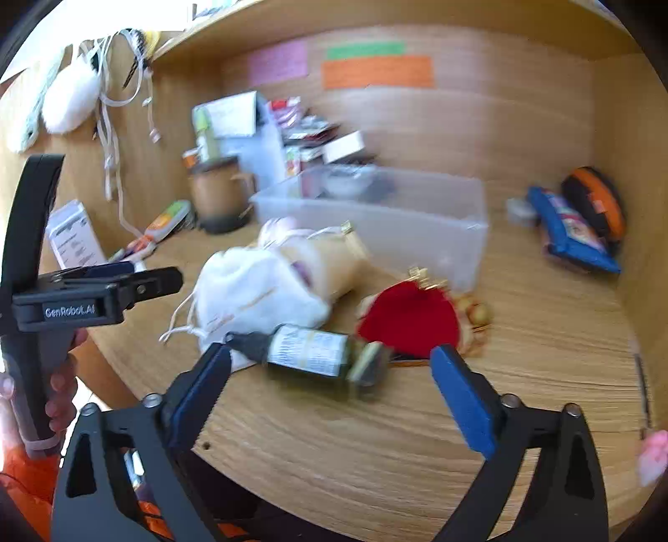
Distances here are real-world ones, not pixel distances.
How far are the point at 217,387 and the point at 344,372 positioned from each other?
0.259 feet

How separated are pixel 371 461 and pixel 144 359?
21.4 centimetres

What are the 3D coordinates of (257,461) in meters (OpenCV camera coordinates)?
(-0.045, 0.113, 0.123)

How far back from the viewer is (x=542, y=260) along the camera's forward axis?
261 millimetres

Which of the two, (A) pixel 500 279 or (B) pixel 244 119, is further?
(B) pixel 244 119

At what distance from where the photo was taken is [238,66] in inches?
16.40

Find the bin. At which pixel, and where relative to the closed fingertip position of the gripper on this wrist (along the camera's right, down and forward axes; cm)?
(376, 216), offset (4.1, -9.2, 10.0)

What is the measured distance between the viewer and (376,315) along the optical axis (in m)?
0.194

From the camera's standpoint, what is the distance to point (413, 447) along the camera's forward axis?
0.124m

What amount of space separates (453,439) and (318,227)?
9.16 inches

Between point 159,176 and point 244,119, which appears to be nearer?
point 244,119

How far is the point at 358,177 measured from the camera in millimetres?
375

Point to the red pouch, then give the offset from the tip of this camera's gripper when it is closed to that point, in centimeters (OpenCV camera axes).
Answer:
(411, 318), offset (6.1, -0.5, 5.8)

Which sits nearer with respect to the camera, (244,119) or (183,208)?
(244,119)

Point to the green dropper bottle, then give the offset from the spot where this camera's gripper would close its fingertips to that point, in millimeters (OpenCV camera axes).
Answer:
(311, 351), offset (-13, 8, 18)

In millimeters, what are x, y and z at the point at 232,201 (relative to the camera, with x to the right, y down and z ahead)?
(-150, -116, 363)

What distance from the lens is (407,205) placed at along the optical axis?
360 millimetres

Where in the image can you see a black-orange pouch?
(597, 199)

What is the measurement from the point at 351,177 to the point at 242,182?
170 millimetres

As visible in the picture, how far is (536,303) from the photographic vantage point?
20.4 centimetres

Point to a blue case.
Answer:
(573, 234)

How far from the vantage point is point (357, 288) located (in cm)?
25.3
